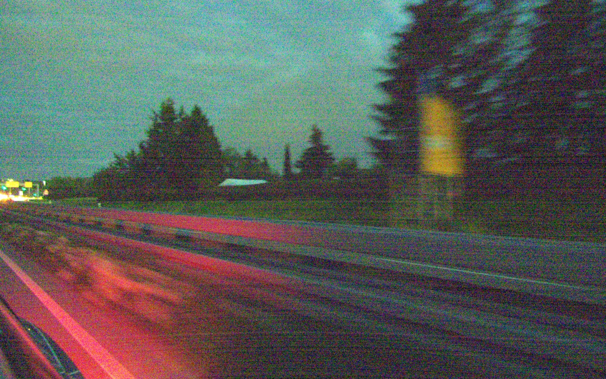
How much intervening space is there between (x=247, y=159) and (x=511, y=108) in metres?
50.4

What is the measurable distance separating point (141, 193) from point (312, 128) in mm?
27901

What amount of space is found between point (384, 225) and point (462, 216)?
3.54 meters

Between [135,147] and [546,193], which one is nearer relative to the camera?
[546,193]

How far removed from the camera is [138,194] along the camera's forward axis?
161ft

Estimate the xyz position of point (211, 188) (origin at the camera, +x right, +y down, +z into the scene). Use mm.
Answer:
(-10604, -6, 38427)

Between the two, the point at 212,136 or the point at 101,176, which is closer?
the point at 212,136

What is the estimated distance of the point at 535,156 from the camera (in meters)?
17.4

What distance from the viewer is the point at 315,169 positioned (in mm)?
42159

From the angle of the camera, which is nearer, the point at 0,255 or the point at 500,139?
the point at 0,255

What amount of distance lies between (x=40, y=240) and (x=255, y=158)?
55603mm

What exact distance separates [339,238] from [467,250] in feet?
15.0

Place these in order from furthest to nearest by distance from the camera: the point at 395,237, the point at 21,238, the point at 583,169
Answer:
1. the point at 583,169
2. the point at 395,237
3. the point at 21,238

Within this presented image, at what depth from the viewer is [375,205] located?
18.0 m

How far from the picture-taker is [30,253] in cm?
748

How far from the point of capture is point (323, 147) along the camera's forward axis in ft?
145

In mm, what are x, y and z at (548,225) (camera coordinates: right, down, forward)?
(9521, 1389, 11983)

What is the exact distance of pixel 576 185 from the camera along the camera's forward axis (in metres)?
16.7

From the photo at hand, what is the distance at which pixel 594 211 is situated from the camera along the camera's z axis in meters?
11.8

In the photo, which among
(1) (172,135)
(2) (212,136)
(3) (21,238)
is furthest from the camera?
(1) (172,135)

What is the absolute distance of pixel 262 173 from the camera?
50902 millimetres

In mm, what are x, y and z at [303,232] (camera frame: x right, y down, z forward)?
(254, 2095, 15218)

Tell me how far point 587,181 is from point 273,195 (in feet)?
74.8
